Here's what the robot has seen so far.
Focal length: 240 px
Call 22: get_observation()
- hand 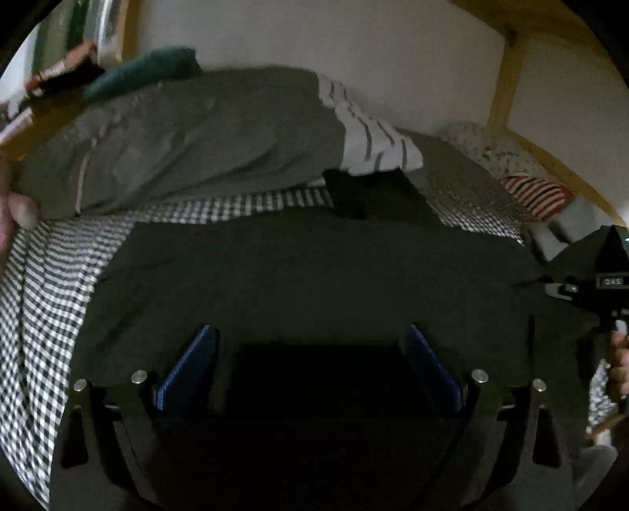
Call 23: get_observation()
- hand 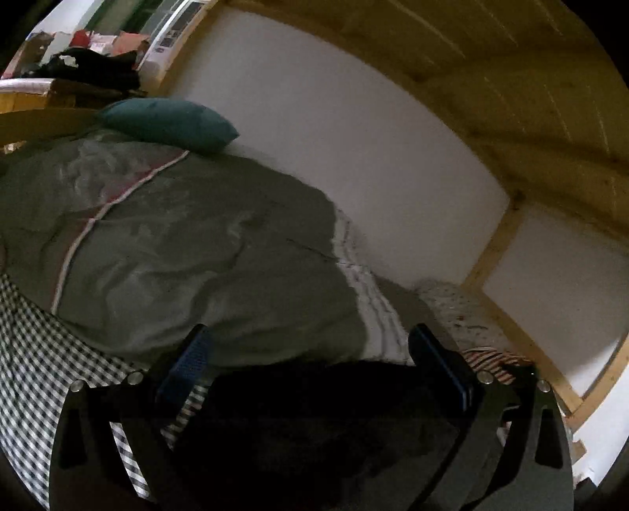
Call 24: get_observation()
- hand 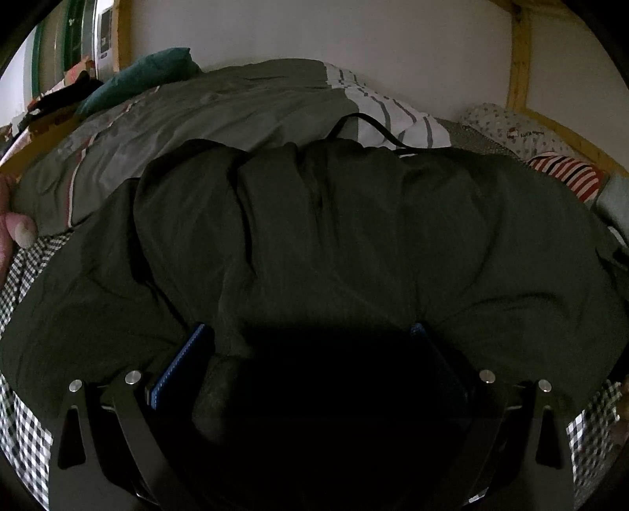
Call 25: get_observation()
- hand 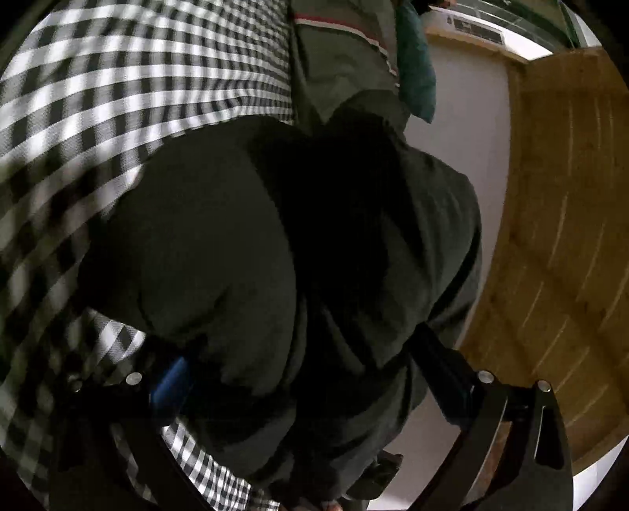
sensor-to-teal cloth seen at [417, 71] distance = 500 millimeters
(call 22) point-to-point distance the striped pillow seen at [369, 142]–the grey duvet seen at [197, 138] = 300 millimeters
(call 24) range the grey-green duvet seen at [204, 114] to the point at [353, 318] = 350 millimeters
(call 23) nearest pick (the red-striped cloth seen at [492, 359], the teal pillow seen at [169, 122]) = the teal pillow
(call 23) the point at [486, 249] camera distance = 1251 millimeters
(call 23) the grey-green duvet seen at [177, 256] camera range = 310 millimeters
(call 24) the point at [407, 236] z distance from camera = 119 millimeters
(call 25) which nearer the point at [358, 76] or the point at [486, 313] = the point at [358, 76]
